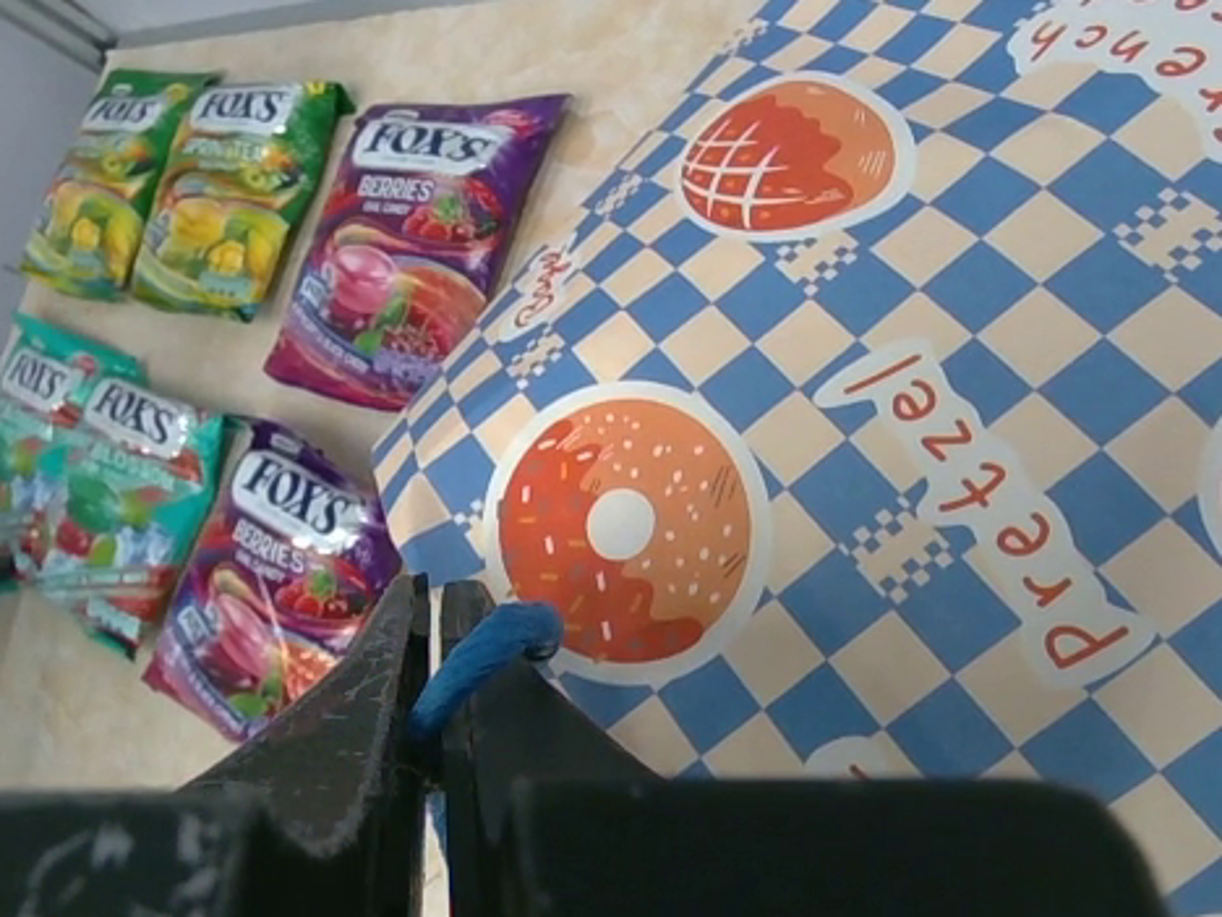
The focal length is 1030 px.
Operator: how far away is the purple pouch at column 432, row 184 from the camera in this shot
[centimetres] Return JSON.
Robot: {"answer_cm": 48.4}
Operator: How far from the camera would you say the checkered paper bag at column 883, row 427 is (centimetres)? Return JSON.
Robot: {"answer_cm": 14.9}
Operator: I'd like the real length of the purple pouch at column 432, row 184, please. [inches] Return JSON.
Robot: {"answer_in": 6.2}
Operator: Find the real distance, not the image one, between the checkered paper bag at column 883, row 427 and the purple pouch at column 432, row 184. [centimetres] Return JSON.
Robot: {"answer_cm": 36.4}
